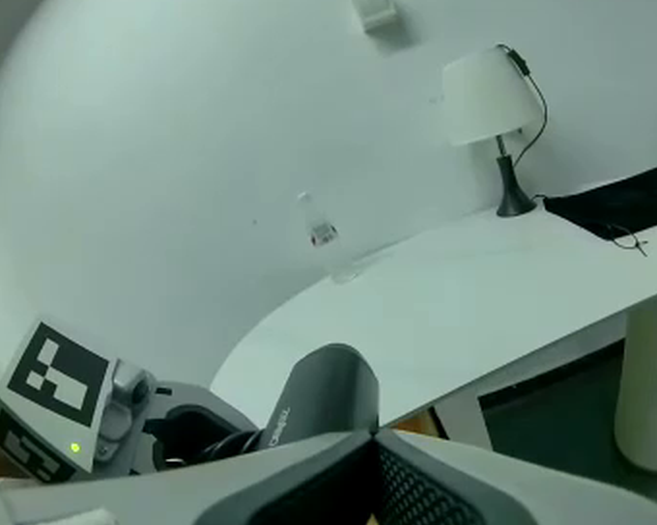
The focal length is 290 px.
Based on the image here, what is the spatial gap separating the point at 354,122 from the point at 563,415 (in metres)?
1.141

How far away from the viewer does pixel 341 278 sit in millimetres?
696

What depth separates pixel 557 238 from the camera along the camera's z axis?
413 mm

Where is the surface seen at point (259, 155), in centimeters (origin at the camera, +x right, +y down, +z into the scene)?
(-18.3, -28.2, 76.1)

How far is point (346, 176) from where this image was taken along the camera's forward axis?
0.743 meters

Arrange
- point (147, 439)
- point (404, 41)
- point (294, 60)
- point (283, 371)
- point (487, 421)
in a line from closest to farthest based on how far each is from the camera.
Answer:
point (147, 439), point (283, 371), point (404, 41), point (294, 60), point (487, 421)

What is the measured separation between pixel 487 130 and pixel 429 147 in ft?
0.680

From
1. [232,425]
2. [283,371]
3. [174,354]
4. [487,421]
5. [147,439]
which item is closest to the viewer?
[147,439]

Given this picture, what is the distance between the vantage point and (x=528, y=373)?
85.4 centimetres

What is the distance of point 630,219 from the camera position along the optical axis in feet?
1.102

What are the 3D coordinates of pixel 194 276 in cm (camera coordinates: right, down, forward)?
(-42.7, 4.0, 91.2)

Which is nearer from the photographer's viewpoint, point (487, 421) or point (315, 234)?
point (315, 234)

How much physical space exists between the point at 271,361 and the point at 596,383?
1118 millimetres

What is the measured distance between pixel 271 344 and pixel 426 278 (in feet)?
1.087

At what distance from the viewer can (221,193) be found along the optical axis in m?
0.812

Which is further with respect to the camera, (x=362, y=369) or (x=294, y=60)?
(x=294, y=60)

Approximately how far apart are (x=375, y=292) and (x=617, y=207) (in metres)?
0.501

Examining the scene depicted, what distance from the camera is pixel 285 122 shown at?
2.376 ft

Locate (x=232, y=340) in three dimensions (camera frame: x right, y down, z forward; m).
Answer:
(-0.329, 0.259, 0.965)

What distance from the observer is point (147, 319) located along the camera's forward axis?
100.6cm

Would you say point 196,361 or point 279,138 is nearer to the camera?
point 279,138

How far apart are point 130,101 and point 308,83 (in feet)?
1.780

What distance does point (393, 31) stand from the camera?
1.998 ft
